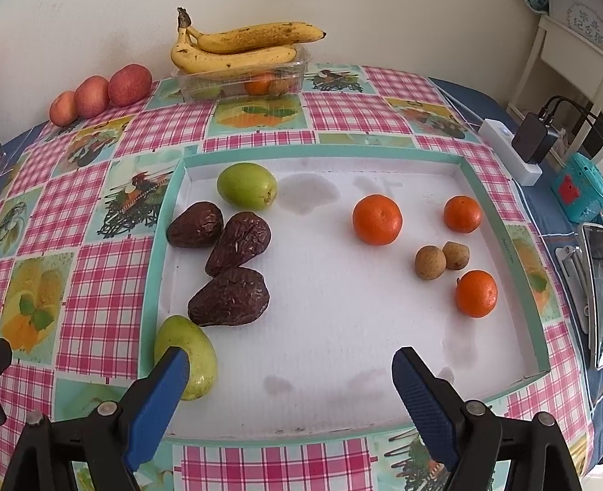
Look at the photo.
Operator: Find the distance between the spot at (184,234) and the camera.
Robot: Approximately 0.199 meters.
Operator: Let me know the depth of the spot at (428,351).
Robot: 0.178 meters or so.
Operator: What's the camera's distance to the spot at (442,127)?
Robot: Close to 0.332 meters.
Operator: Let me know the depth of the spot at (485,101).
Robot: I'd say 0.448 meters.
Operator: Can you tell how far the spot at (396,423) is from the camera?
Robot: Roughly 0.151 meters.
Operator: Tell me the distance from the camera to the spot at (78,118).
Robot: 0.376 meters or so.
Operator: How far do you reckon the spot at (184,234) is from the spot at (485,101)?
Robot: Close to 0.620 meters.
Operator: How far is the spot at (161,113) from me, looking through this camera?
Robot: I'd estimate 0.339 meters.
